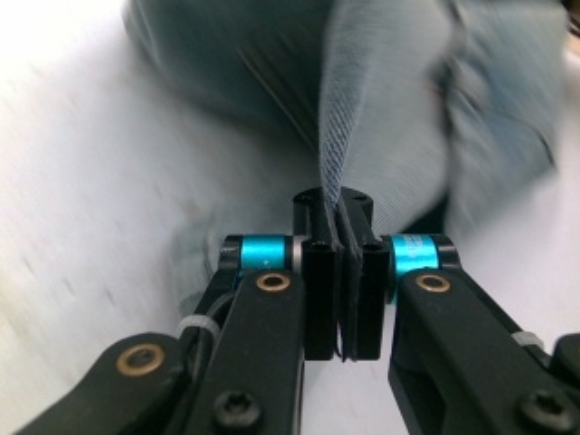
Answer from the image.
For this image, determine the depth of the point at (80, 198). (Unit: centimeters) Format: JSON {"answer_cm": 15.5}
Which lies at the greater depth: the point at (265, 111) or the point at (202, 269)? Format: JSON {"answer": "point at (265, 111)"}
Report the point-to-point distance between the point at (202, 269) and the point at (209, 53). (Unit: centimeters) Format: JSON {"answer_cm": 9.3}
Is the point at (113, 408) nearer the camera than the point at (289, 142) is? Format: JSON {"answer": true}
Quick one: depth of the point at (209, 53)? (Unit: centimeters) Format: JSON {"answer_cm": 17.0}
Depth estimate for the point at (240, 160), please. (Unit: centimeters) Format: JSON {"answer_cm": 18.9}
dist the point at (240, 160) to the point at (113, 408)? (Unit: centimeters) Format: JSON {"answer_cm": 14.9}
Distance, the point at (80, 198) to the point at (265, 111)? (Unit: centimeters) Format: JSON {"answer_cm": 9.1}
